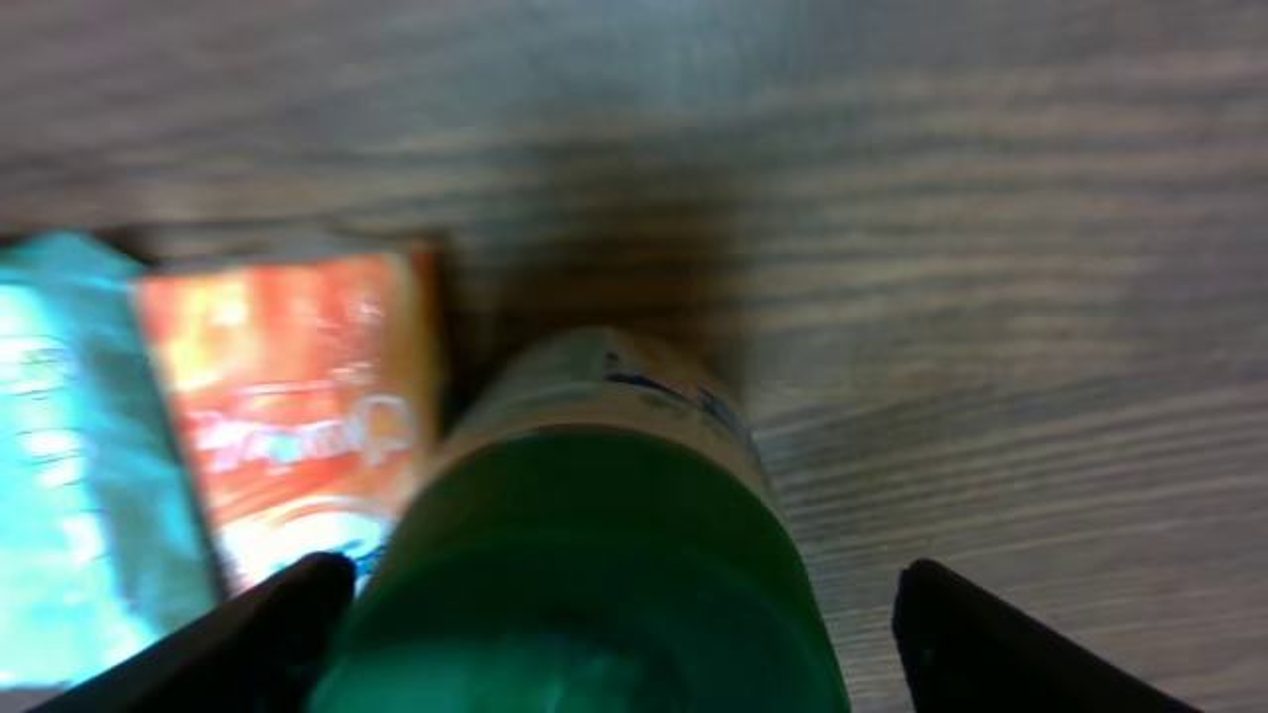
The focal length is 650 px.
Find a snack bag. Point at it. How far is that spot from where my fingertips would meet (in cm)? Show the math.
Where the fingertips would meet: pixel (627, 590), depth ~ 9.5 cm
Snack bag: pixel (298, 349), depth ~ 12.1 cm
Forward = object depth - fingertip depth = 12.1 - 9.5 = 2.6 cm
Right of the fingertips ~ -6.2 cm
Down from the fingertips ~ -3.6 cm
Straight-line distance = sqrt(forward**2 + right**2 + down**2) = sqrt(2.6**2 + (-6.2)**2 + (-3.6)**2) = 7.6 cm
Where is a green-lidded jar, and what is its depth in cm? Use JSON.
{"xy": [587, 587], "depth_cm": 6.4}
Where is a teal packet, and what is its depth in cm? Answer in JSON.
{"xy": [107, 583], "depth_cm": 14.1}
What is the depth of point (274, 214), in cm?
14.0
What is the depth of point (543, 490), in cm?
7.3
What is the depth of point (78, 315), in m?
0.122
